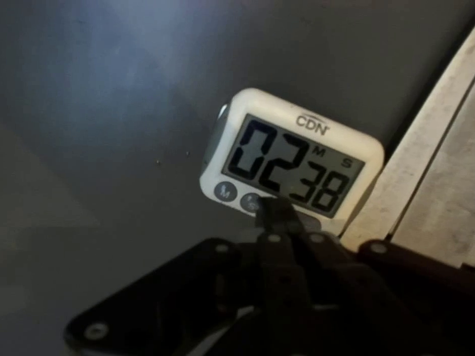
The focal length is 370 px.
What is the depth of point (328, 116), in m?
0.20
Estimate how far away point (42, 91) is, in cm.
21.9
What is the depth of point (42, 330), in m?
0.28
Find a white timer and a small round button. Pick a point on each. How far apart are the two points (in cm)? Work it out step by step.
White timer: at (283, 153), depth ~ 18.5 cm
Small round button: at (225, 189), depth ~ 19.2 cm
Offset across the image ~ 3.4 cm
Depth offset = 19.2 - 18.5 = 0.7 cm
Distance = sqrt(offset across the image**2 + depth offset**2) = sqrt(3.4**2 + 0.7**2) = 3.5 cm
